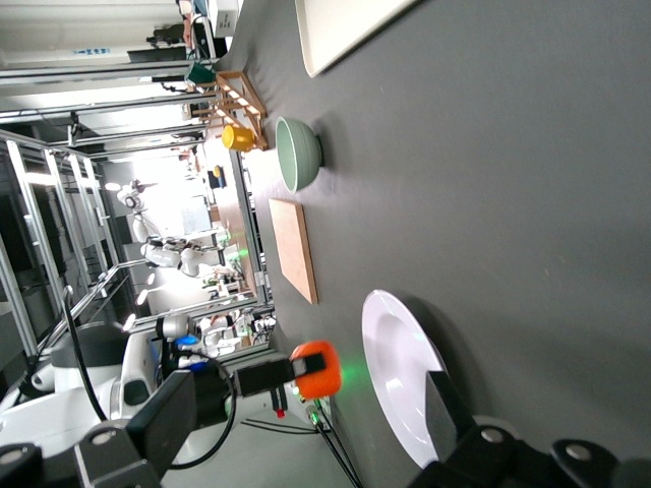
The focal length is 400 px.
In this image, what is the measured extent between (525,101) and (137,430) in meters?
0.288

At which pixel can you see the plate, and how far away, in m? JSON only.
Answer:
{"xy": [396, 377], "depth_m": 0.542}

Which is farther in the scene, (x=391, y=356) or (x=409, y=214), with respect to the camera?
(x=391, y=356)

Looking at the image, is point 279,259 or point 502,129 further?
point 279,259

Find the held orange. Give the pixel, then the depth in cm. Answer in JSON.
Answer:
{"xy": [328, 382], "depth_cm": 49.7}

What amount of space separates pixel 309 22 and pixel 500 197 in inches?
17.68

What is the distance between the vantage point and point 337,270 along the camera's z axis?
733 mm

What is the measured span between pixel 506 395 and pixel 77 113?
2213 millimetres

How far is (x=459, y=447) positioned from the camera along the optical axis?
101 mm

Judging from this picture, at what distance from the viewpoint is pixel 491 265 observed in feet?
1.091

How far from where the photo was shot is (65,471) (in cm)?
10.1

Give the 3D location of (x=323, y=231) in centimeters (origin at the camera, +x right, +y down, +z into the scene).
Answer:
(-0.9, -2.7, 76.6)

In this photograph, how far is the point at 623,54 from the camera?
0.204 metres

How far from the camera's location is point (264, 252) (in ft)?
5.165

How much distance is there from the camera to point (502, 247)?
315 mm

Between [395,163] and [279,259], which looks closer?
[395,163]

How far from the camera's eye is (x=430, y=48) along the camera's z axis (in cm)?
34.9

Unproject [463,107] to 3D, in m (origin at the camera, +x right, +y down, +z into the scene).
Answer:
(0.112, -0.115, 0.325)

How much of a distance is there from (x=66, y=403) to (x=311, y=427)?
0.659 m
